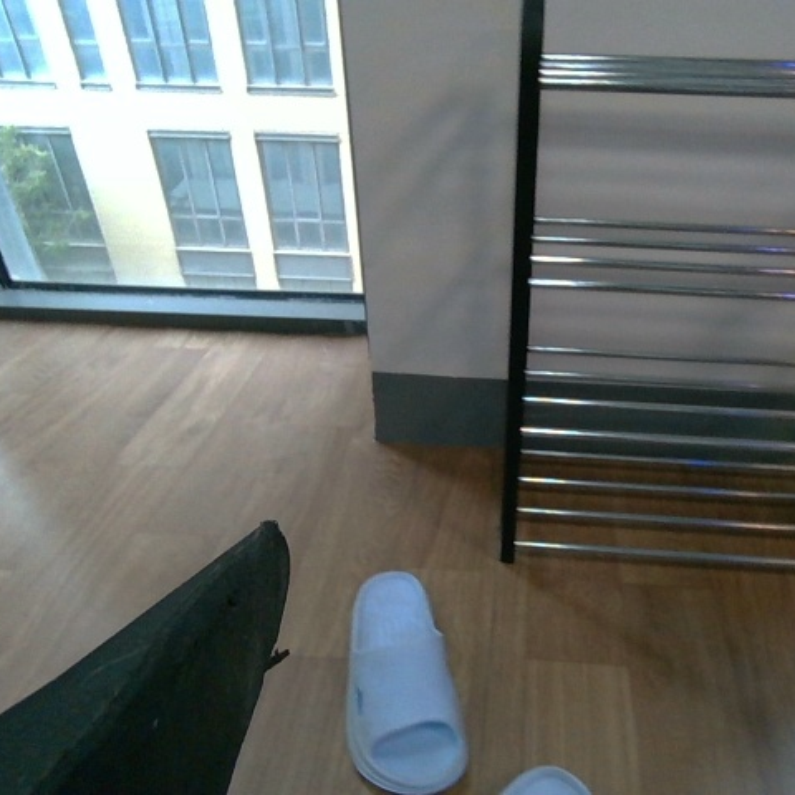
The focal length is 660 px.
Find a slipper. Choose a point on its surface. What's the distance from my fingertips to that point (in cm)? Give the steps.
Where the fingertips would meet: pixel (549, 544), depth ≈ 10.2 cm
Slipper: pixel (401, 713), depth ≈ 58.1 cm
Forward = object depth - fingertip depth = 58.1 - 10.2 = 47.9 cm
Right of the fingertips ≈ -8.8 cm
Down from the fingertips ≈ 25.1 cm
Distance = √(forward² + right² + down²) = √(47.9² + (-8.8)² + 25.1²) = 54.8 cm
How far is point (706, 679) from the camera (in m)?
0.65
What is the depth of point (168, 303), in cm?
134.9
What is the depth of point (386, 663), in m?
0.62
